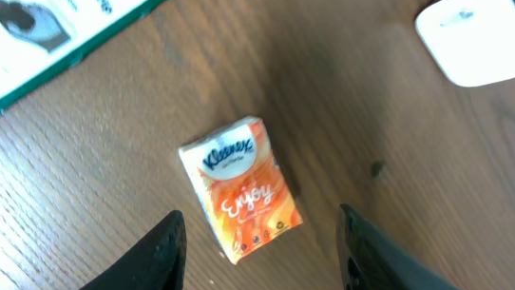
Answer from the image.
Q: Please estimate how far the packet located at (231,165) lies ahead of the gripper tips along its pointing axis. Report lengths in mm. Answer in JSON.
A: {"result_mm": 78}
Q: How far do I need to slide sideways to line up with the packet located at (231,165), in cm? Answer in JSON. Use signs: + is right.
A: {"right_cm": -1.4}
